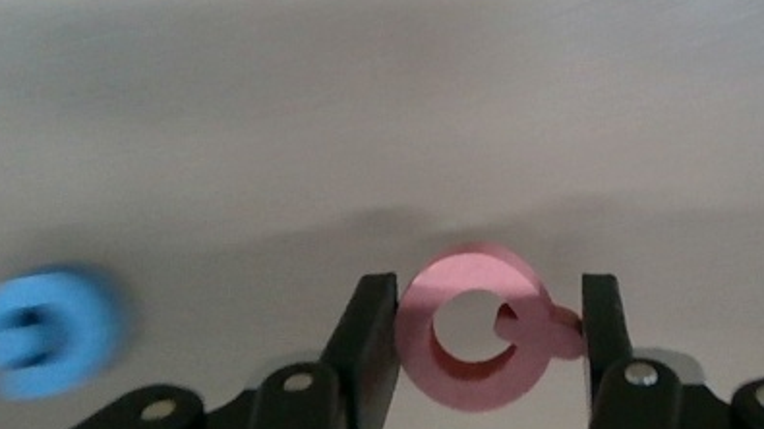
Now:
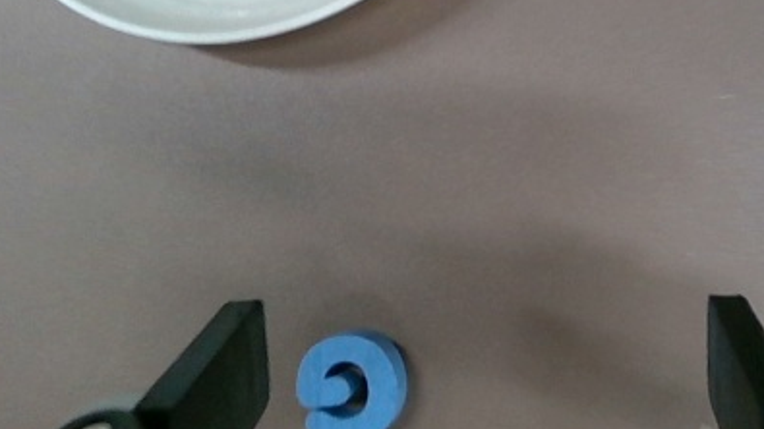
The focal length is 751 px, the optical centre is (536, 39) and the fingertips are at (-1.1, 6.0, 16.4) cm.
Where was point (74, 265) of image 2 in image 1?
out of view
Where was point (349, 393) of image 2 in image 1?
[46, 340]
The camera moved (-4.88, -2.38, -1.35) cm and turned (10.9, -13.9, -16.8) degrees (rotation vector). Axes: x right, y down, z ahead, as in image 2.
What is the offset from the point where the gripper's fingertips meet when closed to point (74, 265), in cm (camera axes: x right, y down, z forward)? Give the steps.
Match in image 1: out of view, so can't triangulate
Depth: about 25.0 cm
Right of the camera: about -15.6 cm
Down from the camera: about 7.6 cm
From the fingertips = (right, down, depth) - fingertips = (-15.6, 7.6, 25.0) - (-1.1, 6.0, 16.4) = (-14.5, 1.6, 8.6) cm
Between the fingers? no
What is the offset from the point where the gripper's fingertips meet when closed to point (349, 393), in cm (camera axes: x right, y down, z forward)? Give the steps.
Match in image 1: (46, 340)
Lens distortion: small
Corrected for the turn = (46, 340) rotated by (-10.9, 13.9, 16.8) degrees = (168, 339)
Shift in x = 168 - 349 = -181 px
Pixels from centre = 168 - 536 = -368 px
Depth = (focal length * move right - pixels from centre * move ahead) / shift = (751 * (-4.88) - (-368) * (-1.35)) / (-181) = (-3664.88 - 496.8) / (-181) = -4161.68 / (-181) = 23.0 cm
Right of the camera = (x - centre x) * depth / focal length = (349 - 536) * 23.0 / 751 = -5.7 cm
Down from the camera = (y - centre y) * depth / focal length = (393 - 39) * 23.0 / 751 = 10.8 cm
From the fingertips = (right, down, depth) - fingertips = (-5.7, 10.8, 23.0) - (-1.1, 6.0, 16.4) = (-4.6, 4.8, 6.6) cm
Between the fingers? no
